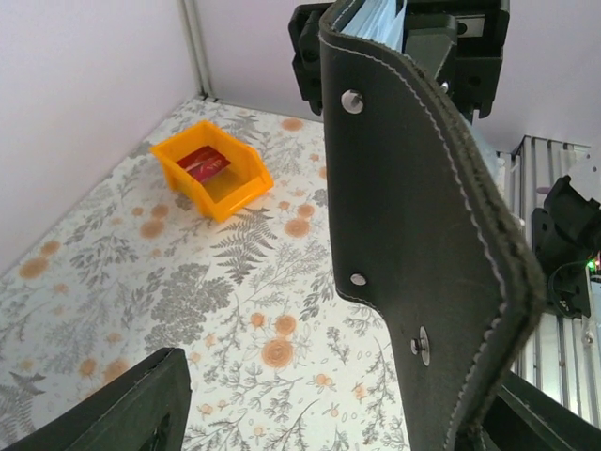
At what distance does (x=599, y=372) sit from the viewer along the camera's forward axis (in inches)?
19.09

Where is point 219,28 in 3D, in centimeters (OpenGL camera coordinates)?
(-17.4, 42.2, -87.3)

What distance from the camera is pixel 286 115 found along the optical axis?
0.892 metres

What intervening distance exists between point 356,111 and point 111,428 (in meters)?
0.088

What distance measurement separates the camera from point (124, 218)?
69.5cm

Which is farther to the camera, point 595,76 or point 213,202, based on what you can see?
point 595,76

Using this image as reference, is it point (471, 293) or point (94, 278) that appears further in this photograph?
point (94, 278)

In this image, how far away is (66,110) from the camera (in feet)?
2.153

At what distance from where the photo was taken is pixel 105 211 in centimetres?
70.6

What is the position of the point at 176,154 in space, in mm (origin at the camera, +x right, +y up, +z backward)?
(-219, 125, -725)

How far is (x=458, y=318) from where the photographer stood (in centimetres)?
6.6

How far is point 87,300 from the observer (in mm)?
589

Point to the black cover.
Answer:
[421,188]

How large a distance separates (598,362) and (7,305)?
797 millimetres

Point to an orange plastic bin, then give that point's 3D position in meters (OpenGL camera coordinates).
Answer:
(212, 174), at (-0.154, 0.090, -0.720)

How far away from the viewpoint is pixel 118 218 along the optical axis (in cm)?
69.5

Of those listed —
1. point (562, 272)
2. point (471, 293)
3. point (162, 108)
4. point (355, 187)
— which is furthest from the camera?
point (162, 108)

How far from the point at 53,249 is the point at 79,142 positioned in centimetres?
18.5

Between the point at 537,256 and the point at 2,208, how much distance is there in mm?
788
